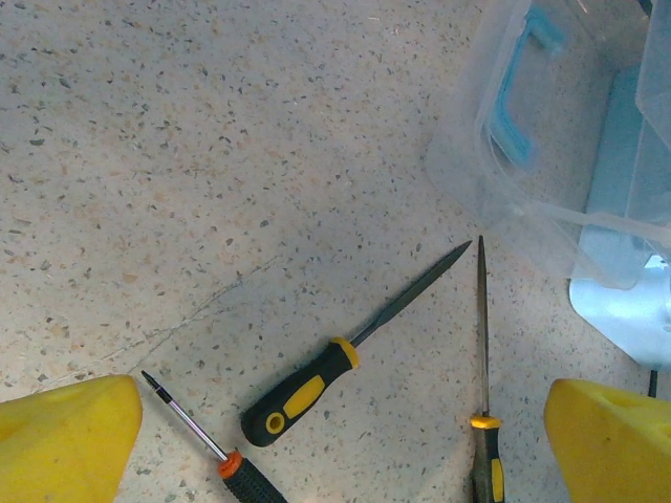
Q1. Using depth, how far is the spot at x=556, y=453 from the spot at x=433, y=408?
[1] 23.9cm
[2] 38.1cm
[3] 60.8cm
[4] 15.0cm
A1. 4

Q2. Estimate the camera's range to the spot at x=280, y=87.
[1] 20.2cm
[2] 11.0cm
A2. 1

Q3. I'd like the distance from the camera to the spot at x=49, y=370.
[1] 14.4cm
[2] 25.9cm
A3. 1

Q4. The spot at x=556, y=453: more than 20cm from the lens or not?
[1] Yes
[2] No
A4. 2

